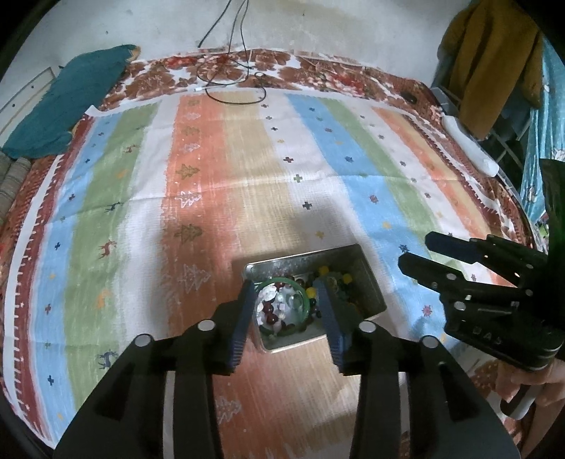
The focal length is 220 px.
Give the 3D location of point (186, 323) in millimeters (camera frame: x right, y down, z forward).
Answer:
(-114, 104, 216)

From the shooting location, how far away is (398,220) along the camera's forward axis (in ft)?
1.244

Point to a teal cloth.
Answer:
(64,106)

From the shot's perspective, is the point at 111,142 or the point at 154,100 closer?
the point at 111,142

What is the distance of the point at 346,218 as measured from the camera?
1.154 ft

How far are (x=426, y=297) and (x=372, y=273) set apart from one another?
159 mm

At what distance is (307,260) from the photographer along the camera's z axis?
0.248 m

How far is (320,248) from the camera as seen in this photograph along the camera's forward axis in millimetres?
316

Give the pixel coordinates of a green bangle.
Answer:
[283, 284]

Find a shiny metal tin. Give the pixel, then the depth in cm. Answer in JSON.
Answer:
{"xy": [367, 279], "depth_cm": 23.8}

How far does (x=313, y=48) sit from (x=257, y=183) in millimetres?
872

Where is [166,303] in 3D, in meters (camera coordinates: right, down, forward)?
(-0.144, 0.084, 0.223)

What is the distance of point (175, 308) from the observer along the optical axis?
0.222 m

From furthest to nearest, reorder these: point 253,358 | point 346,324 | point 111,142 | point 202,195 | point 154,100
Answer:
1. point 154,100
2. point 111,142
3. point 202,195
4. point 253,358
5. point 346,324

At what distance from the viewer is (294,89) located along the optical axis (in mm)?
618

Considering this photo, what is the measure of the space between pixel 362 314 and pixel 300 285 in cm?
8.8

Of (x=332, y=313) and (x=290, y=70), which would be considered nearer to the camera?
(x=332, y=313)

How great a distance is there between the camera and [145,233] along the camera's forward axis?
0.874 feet

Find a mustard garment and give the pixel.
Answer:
(494,63)

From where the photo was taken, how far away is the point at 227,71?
598 millimetres

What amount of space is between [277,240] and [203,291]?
12.6 cm
